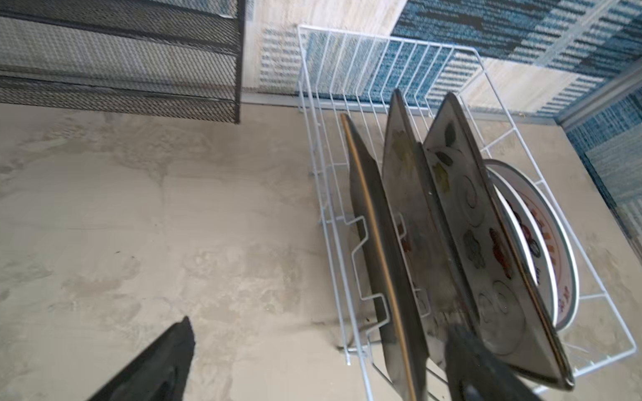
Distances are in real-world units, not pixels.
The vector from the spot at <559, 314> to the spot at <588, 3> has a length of 471 mm.
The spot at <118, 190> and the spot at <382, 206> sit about 331 mm from each other.
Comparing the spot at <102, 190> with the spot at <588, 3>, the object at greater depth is the spot at <588, 3>.
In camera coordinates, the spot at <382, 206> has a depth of 187 mm.
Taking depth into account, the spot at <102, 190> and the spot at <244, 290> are 208 mm apart.
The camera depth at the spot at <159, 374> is 73 mm.
